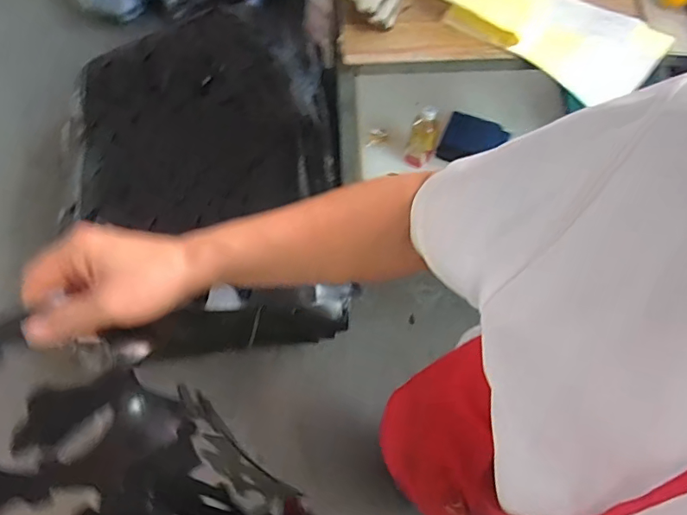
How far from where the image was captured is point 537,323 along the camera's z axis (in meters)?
0.232

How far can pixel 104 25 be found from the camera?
175.3 cm

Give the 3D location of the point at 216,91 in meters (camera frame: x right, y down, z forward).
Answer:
(-0.328, -0.430, 1.251)

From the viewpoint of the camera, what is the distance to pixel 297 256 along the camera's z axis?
368 mm

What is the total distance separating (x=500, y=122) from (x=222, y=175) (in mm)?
704

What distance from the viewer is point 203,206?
3.631ft

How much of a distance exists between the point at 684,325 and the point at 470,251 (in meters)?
0.111

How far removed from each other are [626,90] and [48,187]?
6.831ft

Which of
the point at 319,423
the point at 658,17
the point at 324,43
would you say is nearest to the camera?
the point at 658,17

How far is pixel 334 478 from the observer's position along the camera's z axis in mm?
1182

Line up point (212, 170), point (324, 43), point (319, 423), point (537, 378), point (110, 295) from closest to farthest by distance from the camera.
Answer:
point (537, 378) < point (110, 295) < point (212, 170) < point (319, 423) < point (324, 43)

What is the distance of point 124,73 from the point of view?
120.8 centimetres

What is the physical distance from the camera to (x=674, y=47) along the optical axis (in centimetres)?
87.4

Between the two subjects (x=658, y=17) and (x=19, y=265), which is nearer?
(x=658, y=17)

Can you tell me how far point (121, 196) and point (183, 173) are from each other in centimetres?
15.9

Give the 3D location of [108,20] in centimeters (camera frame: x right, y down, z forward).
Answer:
(-84.1, -84.9, 173.1)

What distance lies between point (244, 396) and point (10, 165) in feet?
4.967

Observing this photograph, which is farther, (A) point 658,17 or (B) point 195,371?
(B) point 195,371

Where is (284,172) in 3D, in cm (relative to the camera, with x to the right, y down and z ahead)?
(-14.1, -20.5, 116.2)

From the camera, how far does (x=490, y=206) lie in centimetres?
27.8

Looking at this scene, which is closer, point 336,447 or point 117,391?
point 117,391

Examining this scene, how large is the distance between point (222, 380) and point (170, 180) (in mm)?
507

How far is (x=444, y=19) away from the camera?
0.913 m
